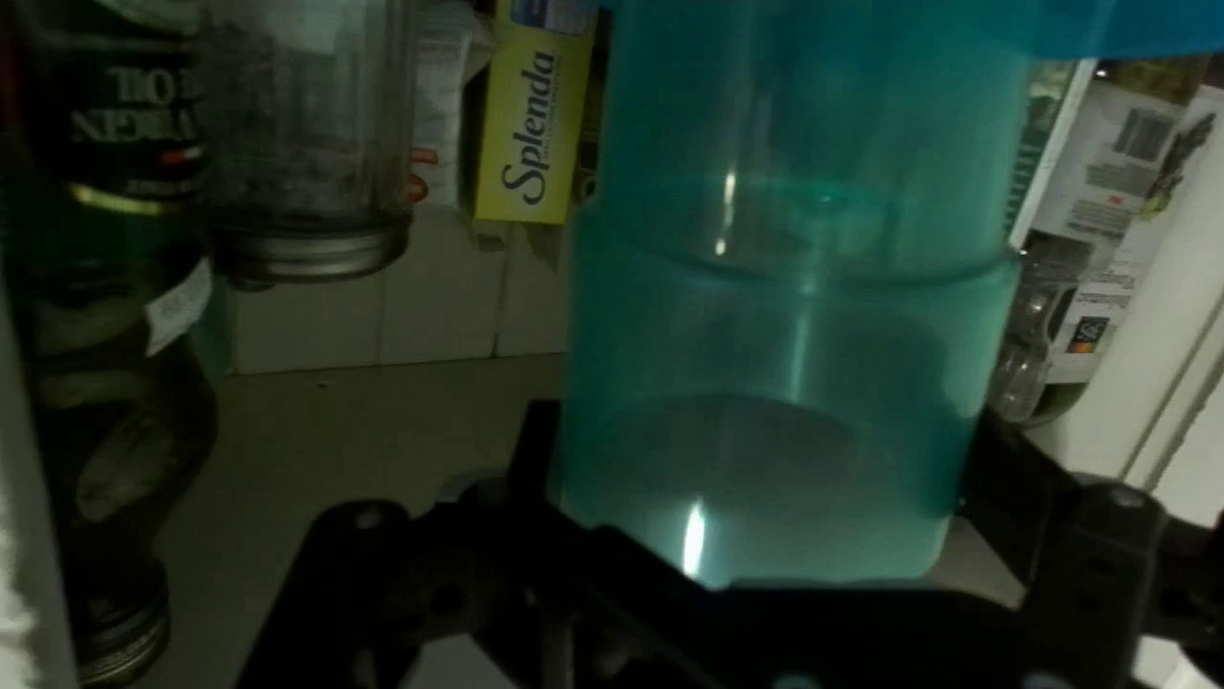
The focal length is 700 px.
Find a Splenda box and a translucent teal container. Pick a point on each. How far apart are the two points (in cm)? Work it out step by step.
Splenda box: at (534, 114), depth: about 32.4 cm
Translucent teal container: at (784, 335), depth: about 12.5 cm
Difference in the image plane: about 12.6 cm
Depth difference = 32.4 - 12.5 = 19.9 cm
Straight-line distance = sqrt(difference in the image plane^2 + depth difference^2) = sqrt(12.6^2 + 19.9^2) = 23.6 cm
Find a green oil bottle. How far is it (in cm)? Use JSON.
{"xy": [106, 286], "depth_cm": 13.3}
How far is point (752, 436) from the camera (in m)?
0.129
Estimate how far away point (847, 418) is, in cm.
13.0
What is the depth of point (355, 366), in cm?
44.2
